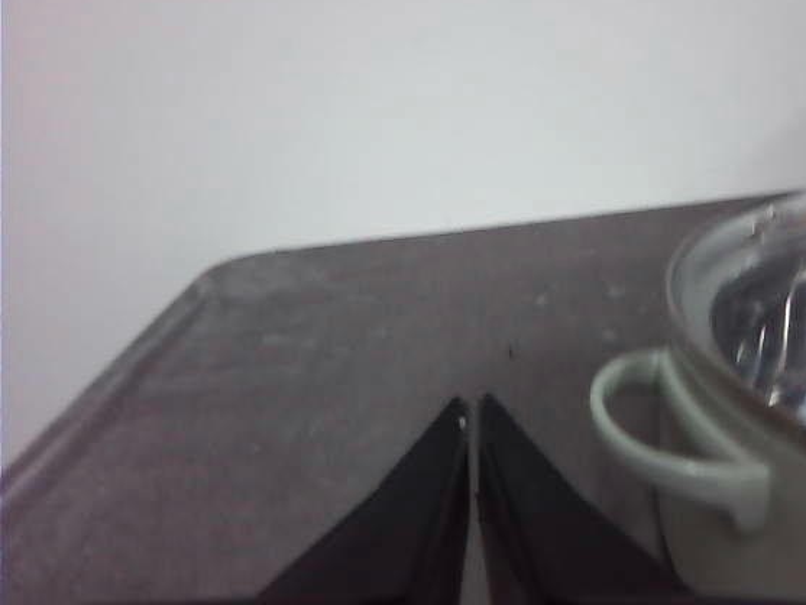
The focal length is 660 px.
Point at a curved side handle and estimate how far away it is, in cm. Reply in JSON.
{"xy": [731, 482], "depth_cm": 19.6}
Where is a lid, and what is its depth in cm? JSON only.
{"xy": [799, 294], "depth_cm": 31.6}
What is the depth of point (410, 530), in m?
0.080
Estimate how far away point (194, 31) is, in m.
0.702
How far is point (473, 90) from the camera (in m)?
0.721
